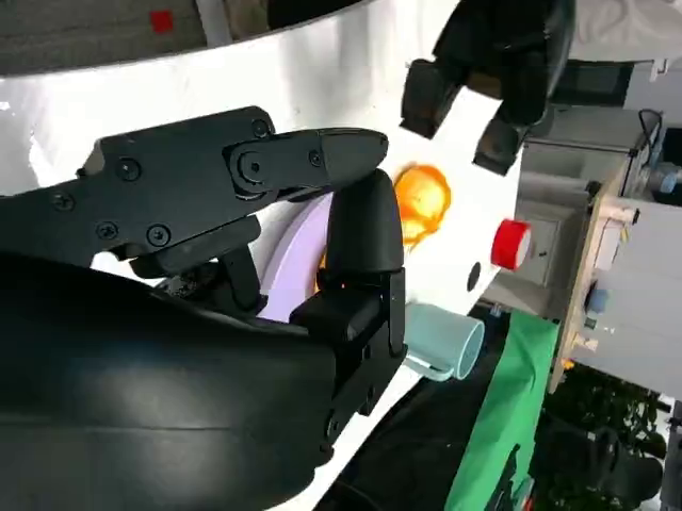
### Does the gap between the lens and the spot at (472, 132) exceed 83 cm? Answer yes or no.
no

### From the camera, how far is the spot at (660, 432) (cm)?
About 412 cm from the camera.

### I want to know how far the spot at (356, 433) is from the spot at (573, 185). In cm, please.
That's roughly 170 cm.

